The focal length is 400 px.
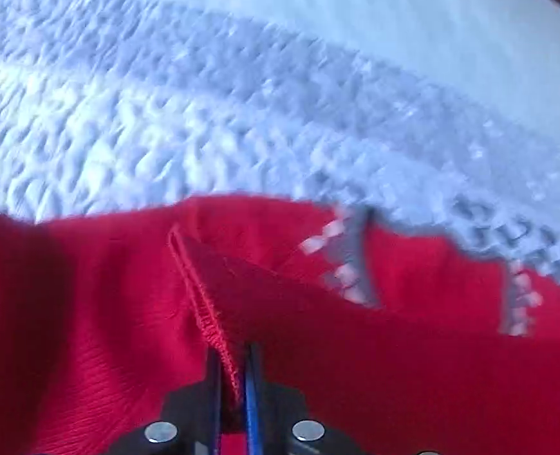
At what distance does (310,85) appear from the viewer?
34.5cm

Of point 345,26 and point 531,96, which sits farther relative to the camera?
point 531,96

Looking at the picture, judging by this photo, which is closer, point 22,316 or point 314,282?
point 22,316

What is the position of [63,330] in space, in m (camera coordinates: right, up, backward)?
(-0.105, -0.050, -0.167)

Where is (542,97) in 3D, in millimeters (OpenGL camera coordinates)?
(429, 213, -511)

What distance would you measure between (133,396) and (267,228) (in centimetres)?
12.6

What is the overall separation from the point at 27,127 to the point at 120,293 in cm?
14.8

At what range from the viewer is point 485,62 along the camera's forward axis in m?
0.504

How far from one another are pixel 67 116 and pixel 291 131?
17.0cm

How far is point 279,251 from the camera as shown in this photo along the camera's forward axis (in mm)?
237

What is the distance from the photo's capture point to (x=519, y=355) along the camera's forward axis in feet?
0.754

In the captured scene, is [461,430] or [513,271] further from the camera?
[513,271]

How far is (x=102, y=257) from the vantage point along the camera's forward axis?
0.196 metres

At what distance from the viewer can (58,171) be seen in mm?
221

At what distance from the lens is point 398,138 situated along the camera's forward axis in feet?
1.125

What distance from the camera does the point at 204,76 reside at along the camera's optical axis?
309 millimetres

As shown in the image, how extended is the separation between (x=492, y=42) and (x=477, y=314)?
21.02 inches
